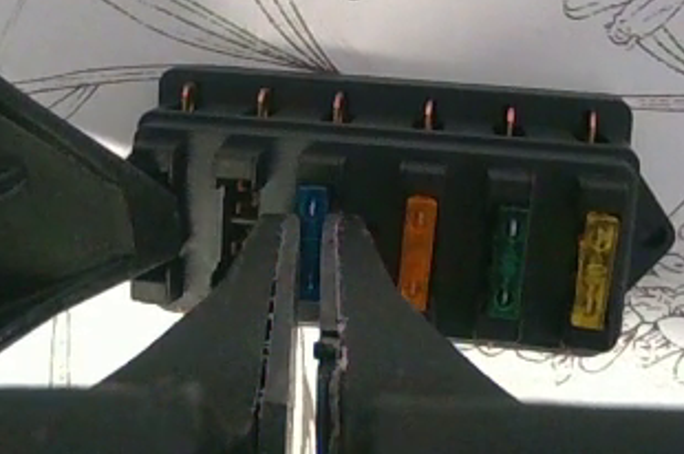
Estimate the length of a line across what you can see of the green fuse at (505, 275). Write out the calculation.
True span: about 2.0 cm
Endpoints: (502, 319), (512, 207)
Span in the image = sqrt((512 - 502)^2 + (319 - 207)^2) = 112 px
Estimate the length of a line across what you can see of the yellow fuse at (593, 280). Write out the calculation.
True span: about 1.9 cm
Endpoints: (586, 327), (603, 215)
Span in the image = sqrt((603 - 586)^2 + (327 - 215)^2) = 113 px
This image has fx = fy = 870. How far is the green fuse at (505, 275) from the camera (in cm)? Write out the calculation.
Depth = focal length * true span / span in the image = 870 * 2.0 / 112 = 15.5 cm
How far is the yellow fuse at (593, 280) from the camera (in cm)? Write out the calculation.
Depth = focal length * true span / span in the image = 870 * 1.9 / 113 = 14.6 cm
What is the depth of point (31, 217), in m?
0.136
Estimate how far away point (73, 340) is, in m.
0.200
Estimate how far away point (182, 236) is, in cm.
16.2
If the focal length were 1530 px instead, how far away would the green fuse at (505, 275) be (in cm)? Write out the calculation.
Depth = focal length * true span / span in the image = 1530 * 2.0 / 112 = 27.3 cm
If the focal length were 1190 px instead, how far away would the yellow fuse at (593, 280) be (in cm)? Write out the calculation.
Depth = focal length * true span / span in the image = 1190 * 1.9 / 113 = 20.0 cm
